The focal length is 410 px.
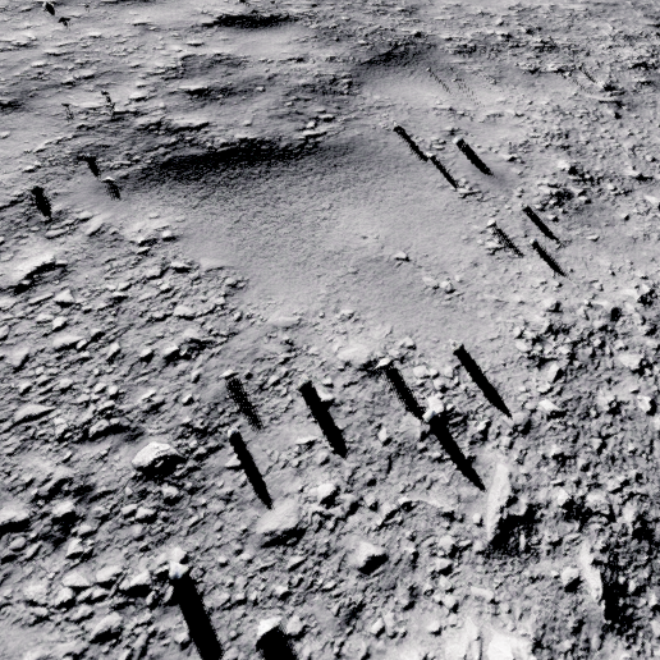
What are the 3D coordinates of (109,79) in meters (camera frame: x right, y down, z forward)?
(-1.26, -1.43, 2.28)

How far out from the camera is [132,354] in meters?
1.21

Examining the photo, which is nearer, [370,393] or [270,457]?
[270,457]

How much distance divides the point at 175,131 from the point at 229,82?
64 cm

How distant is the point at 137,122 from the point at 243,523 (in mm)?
1994

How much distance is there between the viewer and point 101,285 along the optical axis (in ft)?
4.46

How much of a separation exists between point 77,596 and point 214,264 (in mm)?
991

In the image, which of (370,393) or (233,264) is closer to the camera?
(370,393)

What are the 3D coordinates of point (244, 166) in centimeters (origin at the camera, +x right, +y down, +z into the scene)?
(-39, -75, 184)

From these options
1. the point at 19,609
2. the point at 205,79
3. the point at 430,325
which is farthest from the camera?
the point at 205,79

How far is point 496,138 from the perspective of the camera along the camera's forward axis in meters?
2.18

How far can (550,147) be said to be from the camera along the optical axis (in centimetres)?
216

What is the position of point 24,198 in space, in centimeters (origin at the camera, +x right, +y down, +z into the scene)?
(-121, -52, 160)

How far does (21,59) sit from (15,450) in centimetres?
256

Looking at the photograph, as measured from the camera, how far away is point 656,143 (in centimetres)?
227

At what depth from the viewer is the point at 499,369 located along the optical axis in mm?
1269

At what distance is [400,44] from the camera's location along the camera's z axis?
9.81 feet

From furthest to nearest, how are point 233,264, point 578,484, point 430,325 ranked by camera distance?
point 233,264 > point 430,325 > point 578,484

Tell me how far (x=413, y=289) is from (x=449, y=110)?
4.98 ft

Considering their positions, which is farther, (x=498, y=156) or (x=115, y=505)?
(x=498, y=156)

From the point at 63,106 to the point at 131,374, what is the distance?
1.76m

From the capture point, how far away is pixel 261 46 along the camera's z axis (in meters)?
2.75

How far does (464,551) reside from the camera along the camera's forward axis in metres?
0.96
